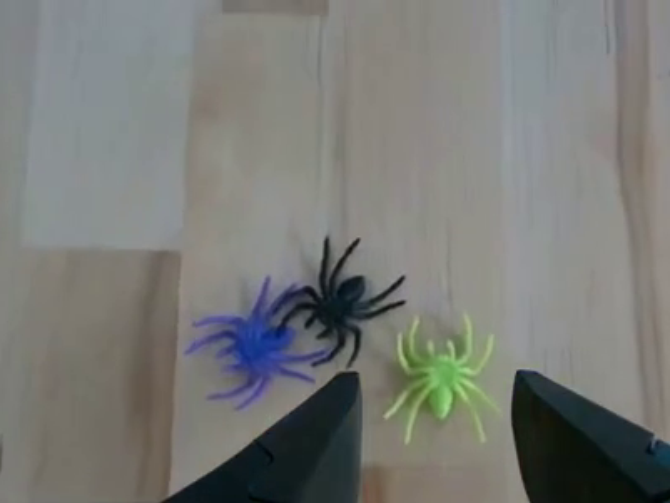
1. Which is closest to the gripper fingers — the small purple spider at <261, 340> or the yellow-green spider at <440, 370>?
The yellow-green spider.
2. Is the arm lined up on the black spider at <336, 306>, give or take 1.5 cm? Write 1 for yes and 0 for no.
0
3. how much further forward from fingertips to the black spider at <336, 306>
About 4.2 cm.
